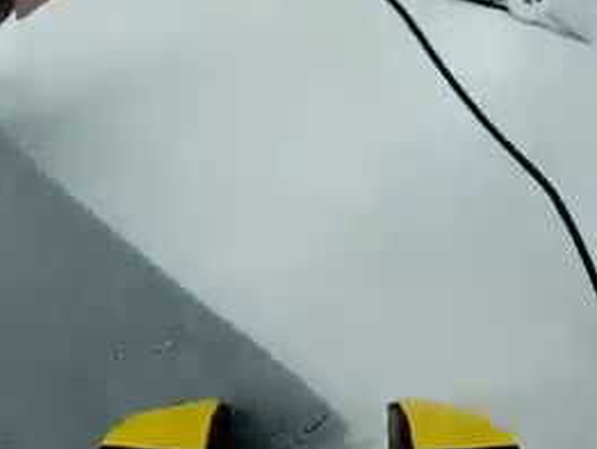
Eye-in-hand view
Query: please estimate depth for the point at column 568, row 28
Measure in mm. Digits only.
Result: 552
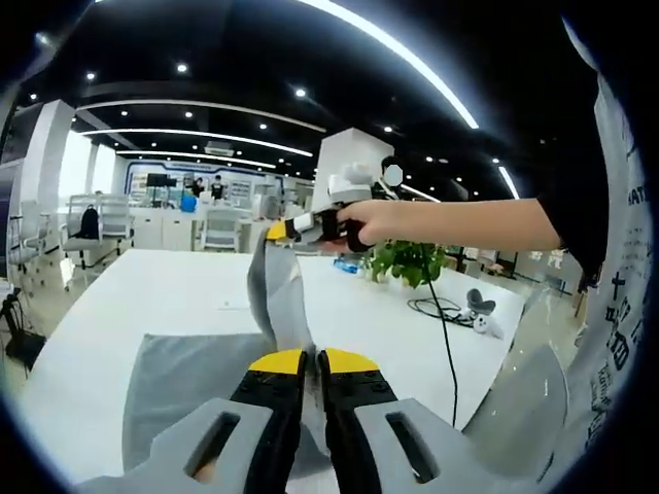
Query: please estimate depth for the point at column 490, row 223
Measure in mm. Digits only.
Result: 198
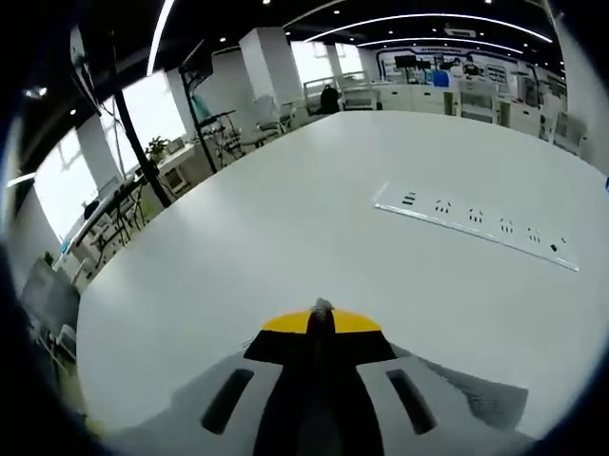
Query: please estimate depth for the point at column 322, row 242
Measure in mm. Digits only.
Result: 203
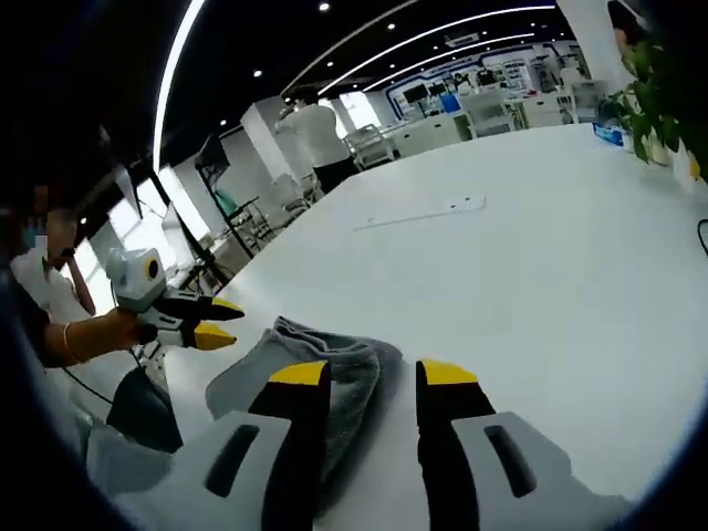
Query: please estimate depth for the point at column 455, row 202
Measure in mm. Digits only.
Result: 420
